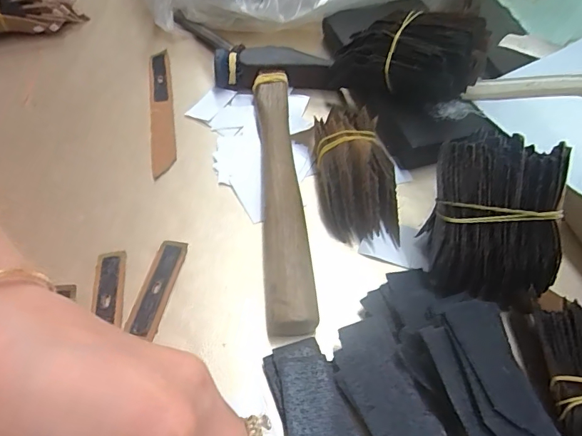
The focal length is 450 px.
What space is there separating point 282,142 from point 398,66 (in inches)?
3.22

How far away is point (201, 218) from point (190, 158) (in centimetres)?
4.9

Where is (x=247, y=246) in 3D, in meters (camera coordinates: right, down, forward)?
(-0.026, 0.017, 0.259)

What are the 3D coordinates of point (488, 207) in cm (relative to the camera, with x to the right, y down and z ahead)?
(8.8, -0.4, 20.5)

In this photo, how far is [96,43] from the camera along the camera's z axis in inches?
14.68

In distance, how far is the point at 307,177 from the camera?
0.288m

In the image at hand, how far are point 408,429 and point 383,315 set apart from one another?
0.054 meters

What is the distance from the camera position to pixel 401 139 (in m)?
0.278

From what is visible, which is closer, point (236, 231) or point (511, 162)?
point (511, 162)

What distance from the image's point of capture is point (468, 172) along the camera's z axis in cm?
20.8

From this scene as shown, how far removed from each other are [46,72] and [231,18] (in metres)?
0.152

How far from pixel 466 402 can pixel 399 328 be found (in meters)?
0.042

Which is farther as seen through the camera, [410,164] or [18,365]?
[410,164]

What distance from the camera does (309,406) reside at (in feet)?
0.644

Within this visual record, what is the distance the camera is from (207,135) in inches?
12.17

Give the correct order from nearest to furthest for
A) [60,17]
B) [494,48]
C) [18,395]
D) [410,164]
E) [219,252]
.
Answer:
[18,395] → [219,252] → [410,164] → [494,48] → [60,17]

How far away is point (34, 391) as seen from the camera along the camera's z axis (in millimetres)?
129

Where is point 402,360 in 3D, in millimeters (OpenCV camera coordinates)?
(50, 64, 198)

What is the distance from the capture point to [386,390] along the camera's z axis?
193 mm

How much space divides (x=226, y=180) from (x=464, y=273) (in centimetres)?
15.0

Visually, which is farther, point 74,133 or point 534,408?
point 74,133

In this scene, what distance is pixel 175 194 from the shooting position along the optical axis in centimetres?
28.2

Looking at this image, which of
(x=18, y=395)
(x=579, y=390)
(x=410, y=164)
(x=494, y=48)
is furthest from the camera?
(x=494, y=48)
